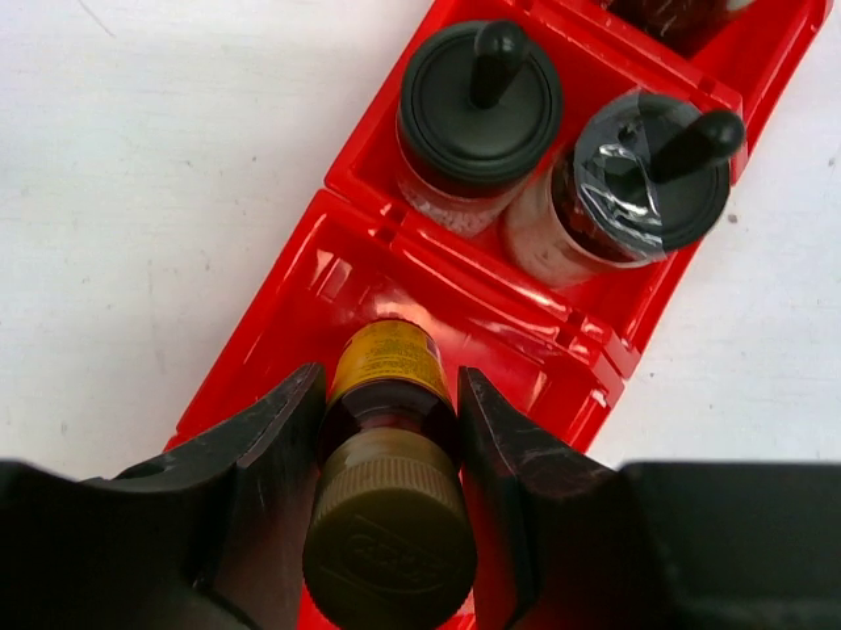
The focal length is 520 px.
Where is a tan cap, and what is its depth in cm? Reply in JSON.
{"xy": [389, 550], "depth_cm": 8.5}
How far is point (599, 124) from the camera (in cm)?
19.1
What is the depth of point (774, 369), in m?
0.310
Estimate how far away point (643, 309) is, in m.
0.266
